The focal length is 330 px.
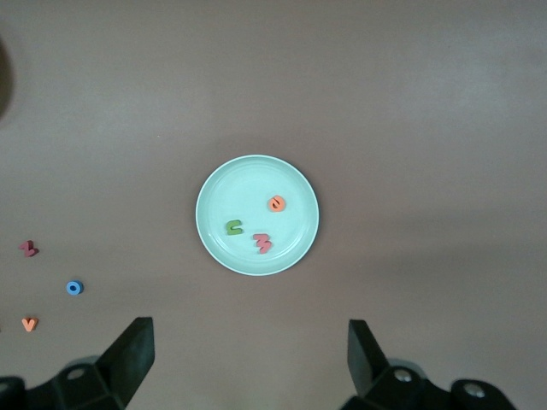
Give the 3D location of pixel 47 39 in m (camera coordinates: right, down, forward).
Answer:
(-0.363, -0.266, 0.522)

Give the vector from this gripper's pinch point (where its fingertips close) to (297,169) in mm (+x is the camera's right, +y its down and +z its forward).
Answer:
(44, -117, 354)

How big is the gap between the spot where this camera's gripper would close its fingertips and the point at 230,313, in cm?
45.3

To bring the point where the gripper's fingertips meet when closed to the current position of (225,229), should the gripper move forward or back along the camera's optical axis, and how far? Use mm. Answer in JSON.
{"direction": "forward", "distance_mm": 396}

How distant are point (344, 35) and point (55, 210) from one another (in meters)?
0.561

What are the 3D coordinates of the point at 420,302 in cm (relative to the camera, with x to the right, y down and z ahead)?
(25.5, 17.0, 57.8)

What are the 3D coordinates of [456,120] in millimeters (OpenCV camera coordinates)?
(291, -139, 526)

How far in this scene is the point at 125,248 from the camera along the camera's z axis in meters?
0.576

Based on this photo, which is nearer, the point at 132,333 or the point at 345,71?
the point at 132,333

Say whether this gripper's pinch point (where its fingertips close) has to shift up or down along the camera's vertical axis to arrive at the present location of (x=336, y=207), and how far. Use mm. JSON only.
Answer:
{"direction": "up", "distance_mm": 58}

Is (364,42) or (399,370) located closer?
(399,370)

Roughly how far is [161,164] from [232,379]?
414 mm

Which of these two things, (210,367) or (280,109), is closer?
(280,109)

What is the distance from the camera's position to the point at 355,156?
54.0cm

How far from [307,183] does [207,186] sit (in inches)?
6.29

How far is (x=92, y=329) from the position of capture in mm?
604

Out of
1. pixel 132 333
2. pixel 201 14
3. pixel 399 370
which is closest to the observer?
pixel 399 370

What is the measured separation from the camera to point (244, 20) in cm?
50.9

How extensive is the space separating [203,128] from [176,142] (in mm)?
51

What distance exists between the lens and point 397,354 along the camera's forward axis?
595mm

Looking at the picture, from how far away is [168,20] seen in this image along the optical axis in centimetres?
51.2

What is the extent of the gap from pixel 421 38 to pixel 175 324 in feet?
2.072

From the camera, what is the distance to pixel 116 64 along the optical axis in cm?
52.5

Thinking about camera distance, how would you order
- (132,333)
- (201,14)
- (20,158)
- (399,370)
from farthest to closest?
(20,158)
(201,14)
(132,333)
(399,370)

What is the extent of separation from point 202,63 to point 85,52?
188mm

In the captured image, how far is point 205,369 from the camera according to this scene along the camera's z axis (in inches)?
24.08

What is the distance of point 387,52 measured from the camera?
51.2cm
